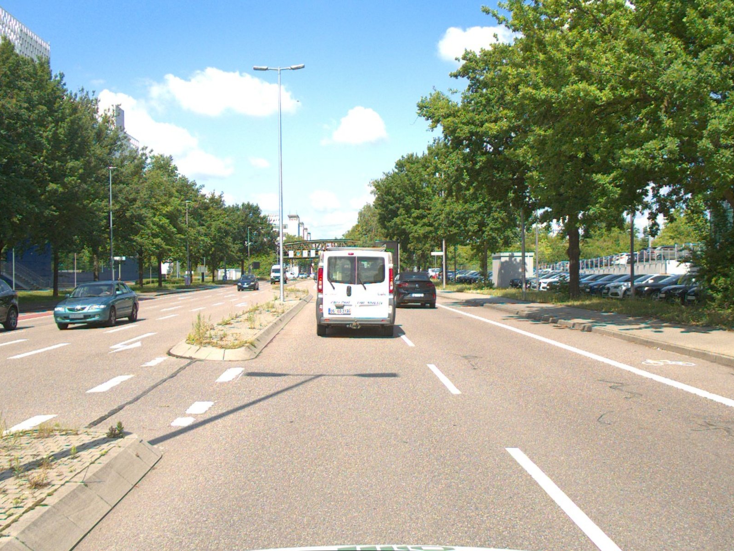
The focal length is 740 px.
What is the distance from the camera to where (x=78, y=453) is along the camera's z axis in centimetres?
539

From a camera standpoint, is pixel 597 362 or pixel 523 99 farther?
pixel 523 99

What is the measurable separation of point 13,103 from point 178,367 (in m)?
31.0

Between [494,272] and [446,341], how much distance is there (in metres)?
45.0

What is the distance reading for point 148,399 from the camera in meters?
8.75

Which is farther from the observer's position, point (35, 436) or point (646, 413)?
point (646, 413)

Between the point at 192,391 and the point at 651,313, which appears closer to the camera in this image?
the point at 192,391

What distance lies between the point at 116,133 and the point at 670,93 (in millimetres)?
60389

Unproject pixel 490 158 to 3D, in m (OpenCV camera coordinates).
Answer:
(5.04, -4.57, 30.40)

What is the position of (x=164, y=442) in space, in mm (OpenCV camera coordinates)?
(-1829, 1436, 6660)

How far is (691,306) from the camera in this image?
2245 cm

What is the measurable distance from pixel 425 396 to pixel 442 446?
2666 mm

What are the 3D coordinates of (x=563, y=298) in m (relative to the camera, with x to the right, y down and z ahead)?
(8.55, 0.94, 32.39)

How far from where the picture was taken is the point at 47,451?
18.1ft

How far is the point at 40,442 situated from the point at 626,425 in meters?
5.53

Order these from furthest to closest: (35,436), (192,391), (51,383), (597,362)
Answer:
1. (597,362)
2. (51,383)
3. (192,391)
4. (35,436)

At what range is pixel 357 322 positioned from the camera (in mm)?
16475

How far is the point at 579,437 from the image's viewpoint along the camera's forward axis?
7.00m

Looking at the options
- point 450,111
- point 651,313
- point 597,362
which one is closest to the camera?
point 597,362

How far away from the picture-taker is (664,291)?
30344 millimetres

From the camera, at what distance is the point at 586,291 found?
110 ft

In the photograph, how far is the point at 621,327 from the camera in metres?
19.2

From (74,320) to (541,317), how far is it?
49.8ft
